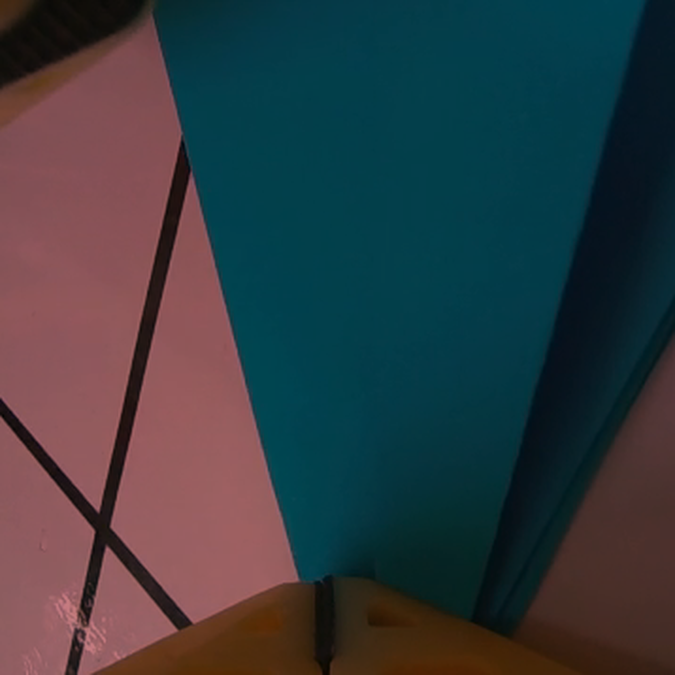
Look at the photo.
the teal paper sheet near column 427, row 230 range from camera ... 8.0 cm
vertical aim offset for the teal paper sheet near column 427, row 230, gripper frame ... 4.8 cm up
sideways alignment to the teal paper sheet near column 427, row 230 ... 1.0 cm to the right
